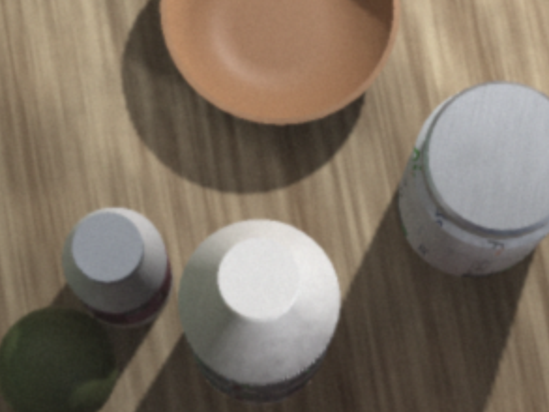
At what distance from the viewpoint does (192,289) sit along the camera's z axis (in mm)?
698

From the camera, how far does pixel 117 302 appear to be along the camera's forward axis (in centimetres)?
77.3

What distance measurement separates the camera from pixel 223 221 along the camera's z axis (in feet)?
2.822

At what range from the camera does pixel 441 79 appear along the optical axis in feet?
2.867

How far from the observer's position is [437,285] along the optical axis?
0.855 m

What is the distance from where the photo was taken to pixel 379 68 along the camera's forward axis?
0.843 m

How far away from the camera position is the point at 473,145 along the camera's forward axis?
2.463 ft
